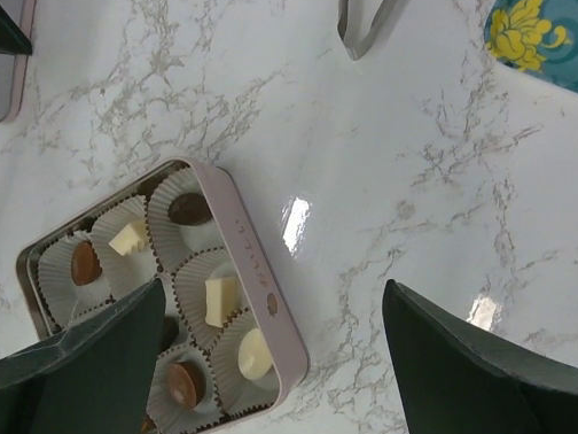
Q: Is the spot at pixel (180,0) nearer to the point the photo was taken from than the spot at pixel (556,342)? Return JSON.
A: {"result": false}
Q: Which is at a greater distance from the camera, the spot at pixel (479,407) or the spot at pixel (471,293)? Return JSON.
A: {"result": "spot at pixel (471,293)"}
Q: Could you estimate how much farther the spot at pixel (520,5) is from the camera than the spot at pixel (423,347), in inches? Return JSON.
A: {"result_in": 7.1}
